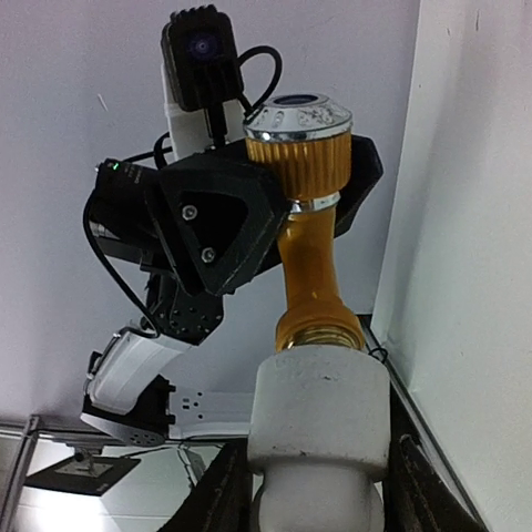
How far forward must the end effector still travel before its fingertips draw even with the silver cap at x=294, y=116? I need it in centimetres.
Roughly 6.4 cm
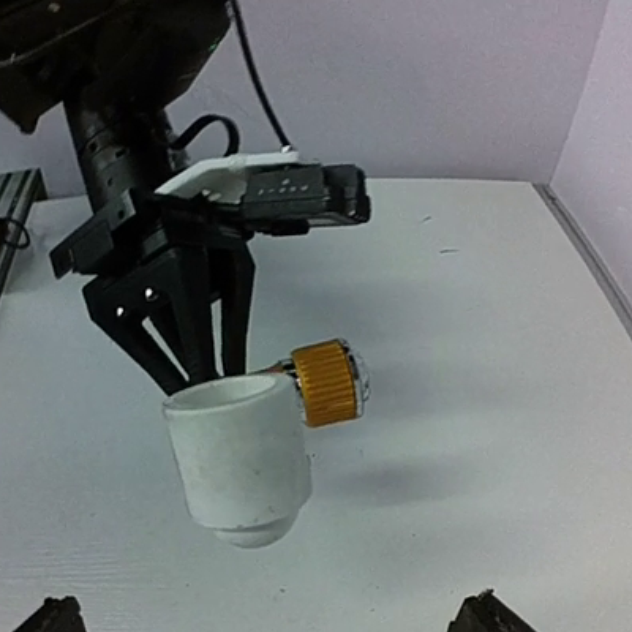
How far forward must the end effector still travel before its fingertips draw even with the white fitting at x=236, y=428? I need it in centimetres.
Roughly 5.0 cm
